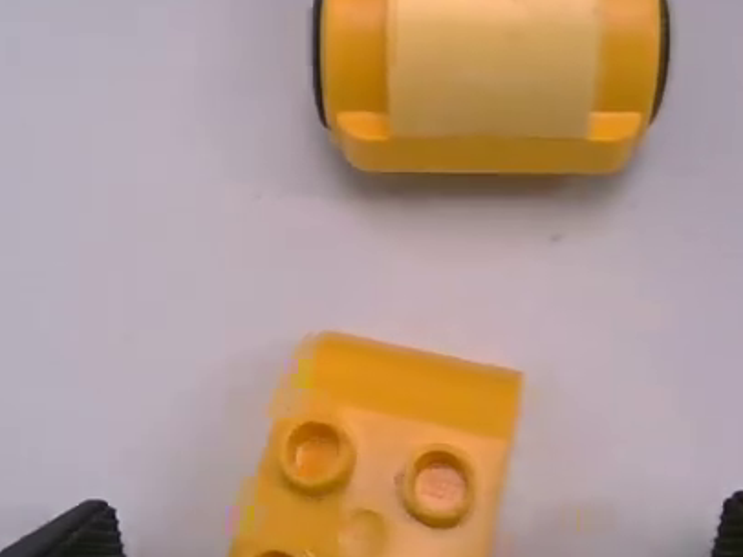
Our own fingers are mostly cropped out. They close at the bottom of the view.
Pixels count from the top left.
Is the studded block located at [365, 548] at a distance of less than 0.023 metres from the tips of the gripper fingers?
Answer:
Yep
